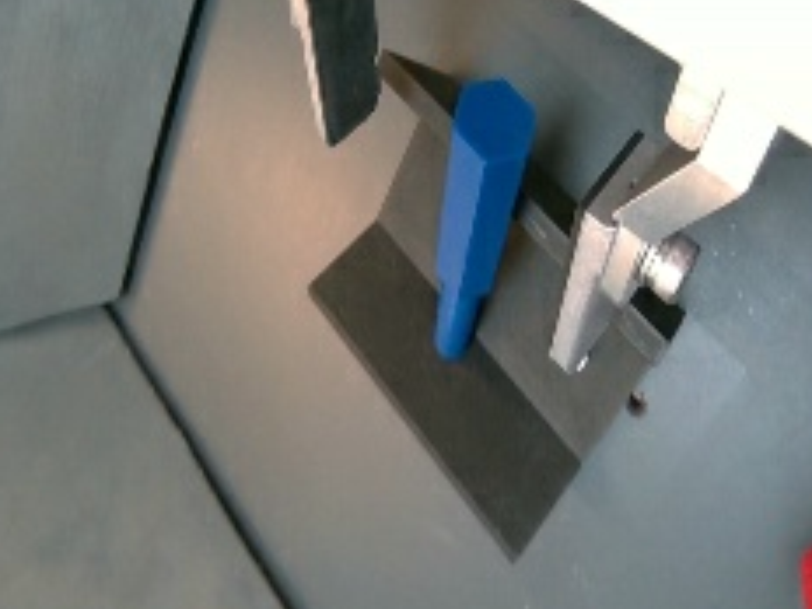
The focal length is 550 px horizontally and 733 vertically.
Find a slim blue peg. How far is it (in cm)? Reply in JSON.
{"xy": [495, 127], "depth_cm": 14.0}
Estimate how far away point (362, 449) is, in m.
0.280
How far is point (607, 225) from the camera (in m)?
0.101
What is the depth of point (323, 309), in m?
0.235
